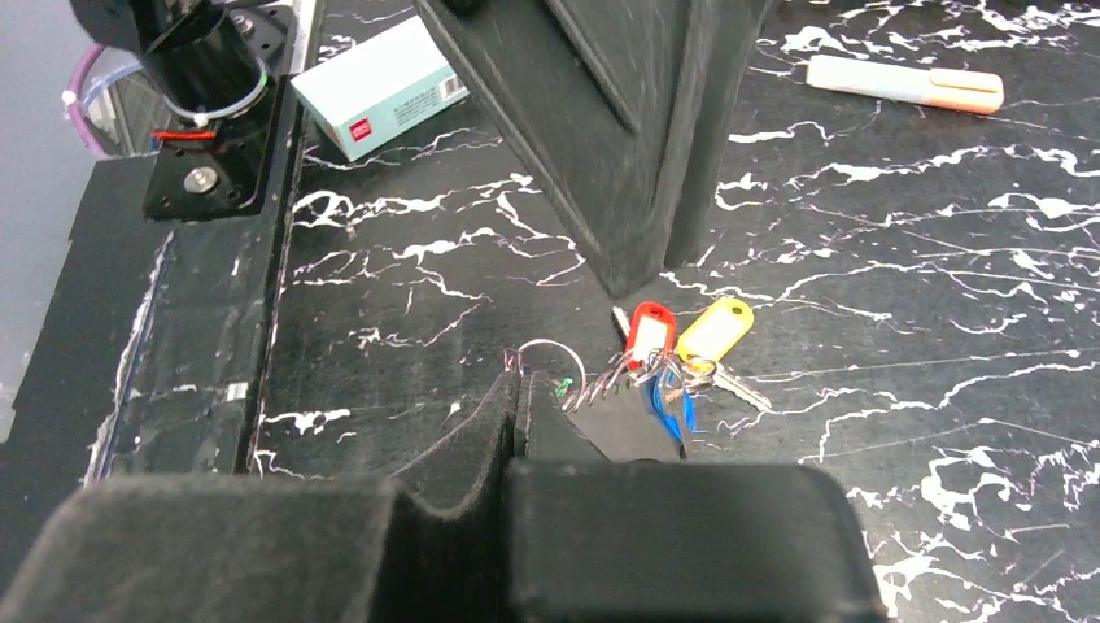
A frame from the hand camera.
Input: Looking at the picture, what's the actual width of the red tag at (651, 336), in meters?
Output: Roughly 0.022 meters
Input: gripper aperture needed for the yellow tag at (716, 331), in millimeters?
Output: Roughly 23 millimeters
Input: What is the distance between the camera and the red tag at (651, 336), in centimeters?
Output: Roughly 28.6 centimeters
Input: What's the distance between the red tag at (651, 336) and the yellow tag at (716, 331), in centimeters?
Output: Roughly 3.4 centimeters
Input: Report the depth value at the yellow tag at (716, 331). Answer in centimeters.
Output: Roughly 28.9 centimeters
